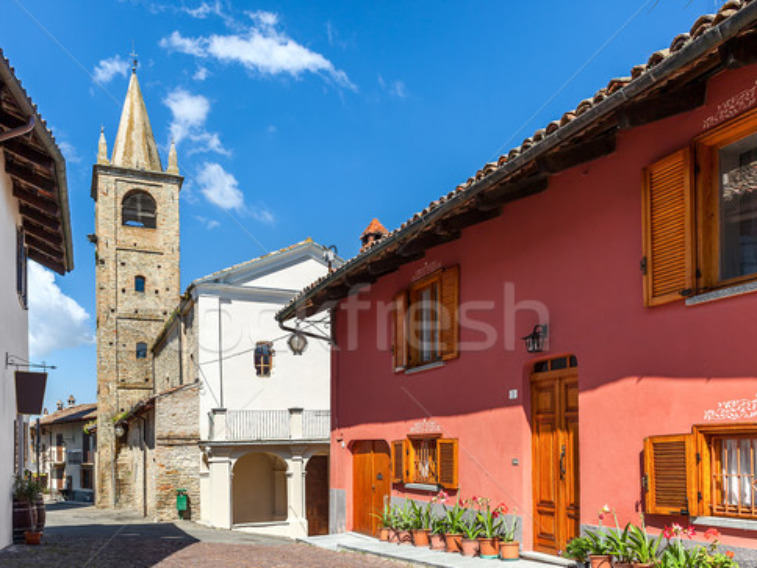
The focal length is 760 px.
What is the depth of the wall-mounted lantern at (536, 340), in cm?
904.7
